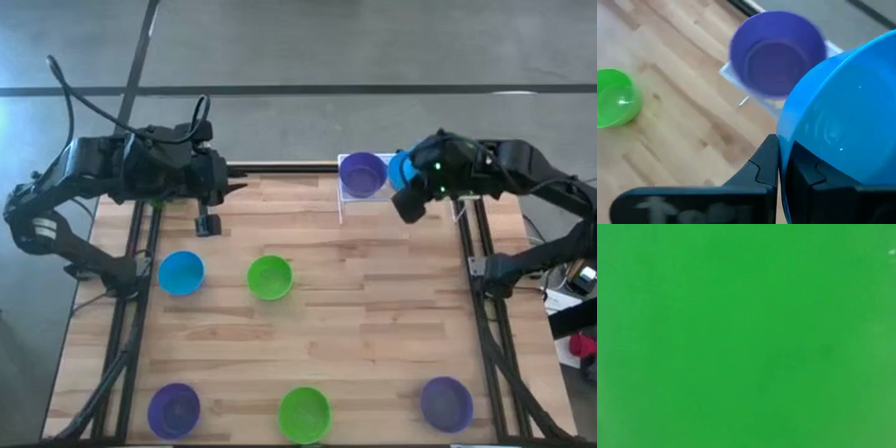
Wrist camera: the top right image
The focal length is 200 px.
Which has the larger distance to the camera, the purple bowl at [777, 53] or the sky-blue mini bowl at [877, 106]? the purple bowl
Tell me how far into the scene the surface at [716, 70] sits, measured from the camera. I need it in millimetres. 453 mm
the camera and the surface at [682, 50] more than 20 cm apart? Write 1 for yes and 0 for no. 1
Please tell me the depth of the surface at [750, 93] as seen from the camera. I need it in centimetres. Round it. 26 cm
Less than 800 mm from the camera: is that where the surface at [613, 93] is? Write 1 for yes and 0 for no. 1
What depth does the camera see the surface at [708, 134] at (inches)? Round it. 16 in
